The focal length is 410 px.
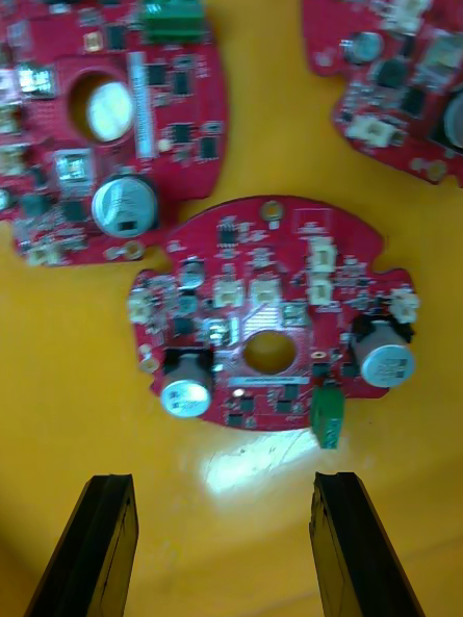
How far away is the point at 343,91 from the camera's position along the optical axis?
11.8cm

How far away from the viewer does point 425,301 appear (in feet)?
0.462

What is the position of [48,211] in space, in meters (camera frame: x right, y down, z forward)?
(-0.055, -0.029, 0.122)

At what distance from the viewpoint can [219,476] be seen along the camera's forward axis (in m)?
0.170

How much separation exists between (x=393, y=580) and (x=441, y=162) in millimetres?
106

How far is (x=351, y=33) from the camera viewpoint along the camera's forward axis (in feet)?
0.331

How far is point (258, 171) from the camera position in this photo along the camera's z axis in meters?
0.127

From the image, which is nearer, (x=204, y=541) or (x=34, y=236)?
(x=34, y=236)

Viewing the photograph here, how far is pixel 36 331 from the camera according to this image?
0.486 feet

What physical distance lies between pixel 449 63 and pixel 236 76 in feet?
0.190

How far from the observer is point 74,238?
0.412 feet

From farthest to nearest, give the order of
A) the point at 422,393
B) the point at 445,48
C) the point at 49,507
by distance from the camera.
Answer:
the point at 49,507 > the point at 422,393 > the point at 445,48

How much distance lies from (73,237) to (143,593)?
17.3 cm

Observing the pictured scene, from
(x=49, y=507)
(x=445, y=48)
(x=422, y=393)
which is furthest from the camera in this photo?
(x=49, y=507)

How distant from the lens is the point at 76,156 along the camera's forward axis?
11.8 cm

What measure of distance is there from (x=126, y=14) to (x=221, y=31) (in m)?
0.026

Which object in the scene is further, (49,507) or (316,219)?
(49,507)

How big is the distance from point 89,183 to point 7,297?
0.055 m

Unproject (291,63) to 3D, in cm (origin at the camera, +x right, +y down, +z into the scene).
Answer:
(1.8, -7.1, 11.6)

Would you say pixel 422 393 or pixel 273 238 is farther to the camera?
pixel 422 393

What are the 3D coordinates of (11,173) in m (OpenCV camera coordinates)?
(-0.063, -0.039, 0.114)

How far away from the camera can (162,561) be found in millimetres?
189

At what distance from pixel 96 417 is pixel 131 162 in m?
0.098
